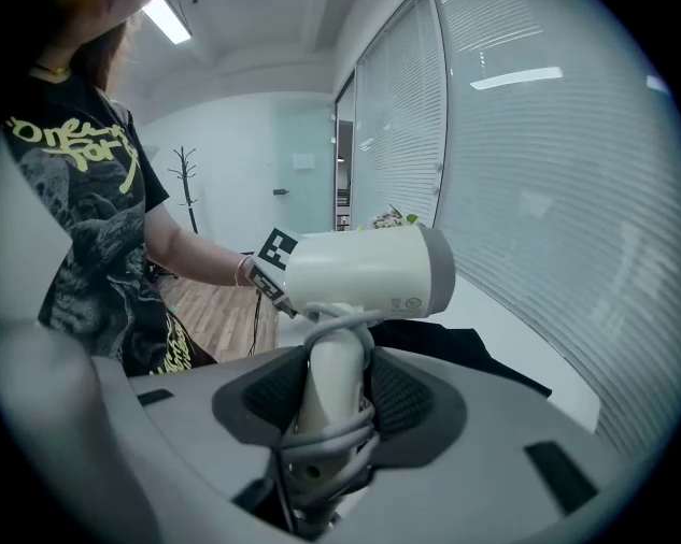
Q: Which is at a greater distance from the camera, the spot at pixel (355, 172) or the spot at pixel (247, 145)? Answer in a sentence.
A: For the spot at pixel (355, 172) versus the spot at pixel (247, 145), the deeper object is the spot at pixel (247, 145).
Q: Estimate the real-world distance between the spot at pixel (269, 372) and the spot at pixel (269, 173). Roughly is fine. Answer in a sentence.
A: The spot at pixel (269, 372) and the spot at pixel (269, 173) are 2.6 metres apart.
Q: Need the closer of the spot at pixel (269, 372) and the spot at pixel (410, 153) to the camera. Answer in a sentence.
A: For the spot at pixel (269, 372) versus the spot at pixel (410, 153), closer to the camera is the spot at pixel (269, 372).
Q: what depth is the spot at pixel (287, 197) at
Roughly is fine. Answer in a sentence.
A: In camera coordinates, the spot at pixel (287, 197) has a depth of 2.2 metres.
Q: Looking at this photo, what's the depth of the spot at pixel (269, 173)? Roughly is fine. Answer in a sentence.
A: Seen from the camera, the spot at pixel (269, 173) lies at a depth of 2.0 metres.
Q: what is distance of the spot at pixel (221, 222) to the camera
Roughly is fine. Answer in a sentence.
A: From the lens, the spot at pixel (221, 222) is about 2.1 metres away.
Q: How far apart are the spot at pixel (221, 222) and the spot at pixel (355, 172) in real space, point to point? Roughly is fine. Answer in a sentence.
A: The distance from the spot at pixel (221, 222) to the spot at pixel (355, 172) is 2.1 metres.
